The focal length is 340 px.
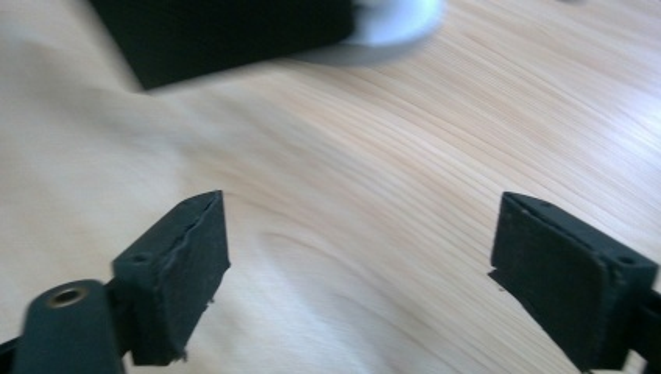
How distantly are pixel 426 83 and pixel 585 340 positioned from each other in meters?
0.174

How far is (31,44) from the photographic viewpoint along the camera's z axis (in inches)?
7.29

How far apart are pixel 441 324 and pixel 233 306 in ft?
0.258

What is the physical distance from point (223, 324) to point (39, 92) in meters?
0.150

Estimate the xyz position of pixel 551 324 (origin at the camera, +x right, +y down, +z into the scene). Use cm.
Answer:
(5.1, 3.1, 7.7)

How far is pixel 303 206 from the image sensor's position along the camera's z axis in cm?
15.0

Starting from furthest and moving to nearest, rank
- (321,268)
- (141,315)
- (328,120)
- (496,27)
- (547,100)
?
1. (496,27)
2. (547,100)
3. (328,120)
4. (321,268)
5. (141,315)

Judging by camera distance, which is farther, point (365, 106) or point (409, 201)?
point (365, 106)

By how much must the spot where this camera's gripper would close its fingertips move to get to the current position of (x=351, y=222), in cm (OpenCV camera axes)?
(0.1, 0.7, 3.7)

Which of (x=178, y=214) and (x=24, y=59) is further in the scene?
(x=24, y=59)

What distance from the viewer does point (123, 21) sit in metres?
0.107

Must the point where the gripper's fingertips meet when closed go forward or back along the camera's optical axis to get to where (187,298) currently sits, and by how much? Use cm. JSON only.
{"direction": "back", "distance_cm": 4.0}

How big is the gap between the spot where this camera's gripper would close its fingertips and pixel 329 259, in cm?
3.3

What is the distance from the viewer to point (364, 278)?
135mm

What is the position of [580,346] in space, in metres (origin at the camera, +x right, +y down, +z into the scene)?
(0.052, 0.033, 0.069)

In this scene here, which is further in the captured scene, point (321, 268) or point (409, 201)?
point (409, 201)

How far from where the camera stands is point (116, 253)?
12.5cm

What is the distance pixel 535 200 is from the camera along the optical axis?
3.42 inches

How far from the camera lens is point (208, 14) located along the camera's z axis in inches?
4.29

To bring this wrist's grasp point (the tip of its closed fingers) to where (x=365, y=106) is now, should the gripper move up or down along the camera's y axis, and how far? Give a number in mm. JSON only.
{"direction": "up", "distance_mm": 54}

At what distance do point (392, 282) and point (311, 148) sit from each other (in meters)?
0.075

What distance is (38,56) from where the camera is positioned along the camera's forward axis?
180 millimetres

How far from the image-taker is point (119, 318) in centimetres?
6.1

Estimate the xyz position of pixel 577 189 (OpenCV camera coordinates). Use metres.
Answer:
(0.131, 0.001, 0.177)

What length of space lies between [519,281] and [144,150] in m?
0.155

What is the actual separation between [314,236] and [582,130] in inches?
7.19

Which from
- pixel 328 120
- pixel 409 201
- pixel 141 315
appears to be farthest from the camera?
pixel 328 120
